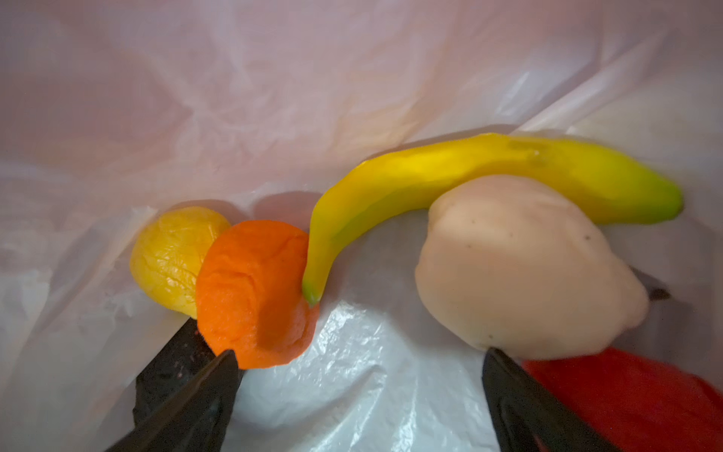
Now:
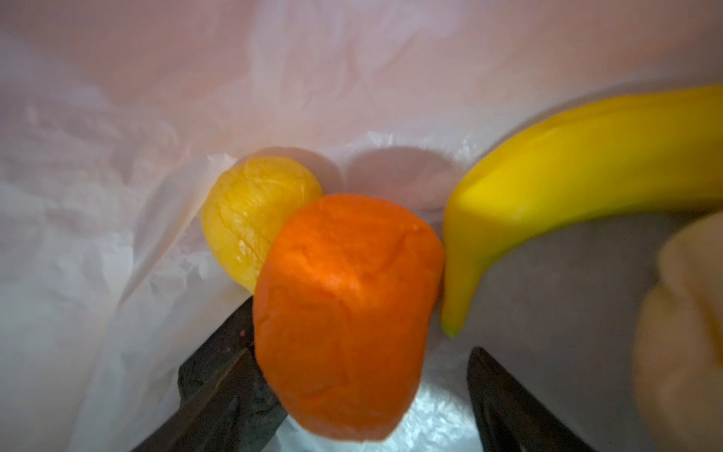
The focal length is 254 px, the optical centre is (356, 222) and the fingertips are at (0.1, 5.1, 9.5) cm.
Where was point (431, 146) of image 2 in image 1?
[311, 188]
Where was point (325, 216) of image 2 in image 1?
[240, 232]
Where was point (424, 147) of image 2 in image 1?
[306, 190]
